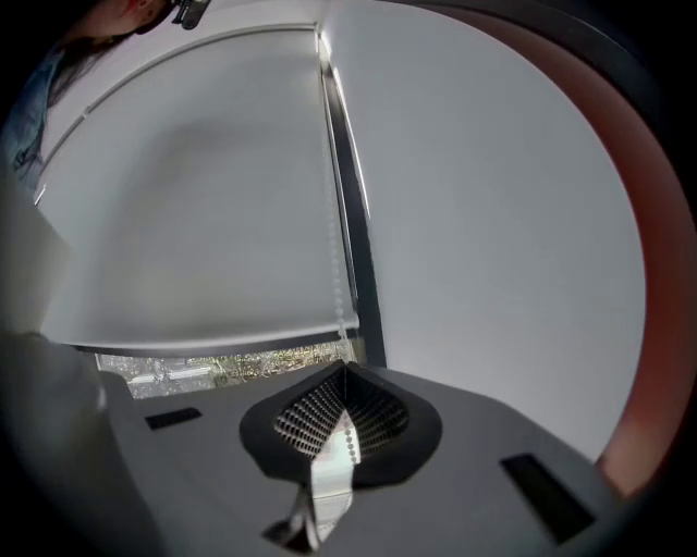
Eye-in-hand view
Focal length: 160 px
depth of point 245,335 232 mm
depth of point 330,285 264 mm
depth of point 318,130 294 mm
depth of point 306,222 267 mm
depth of point 373,308 239 mm
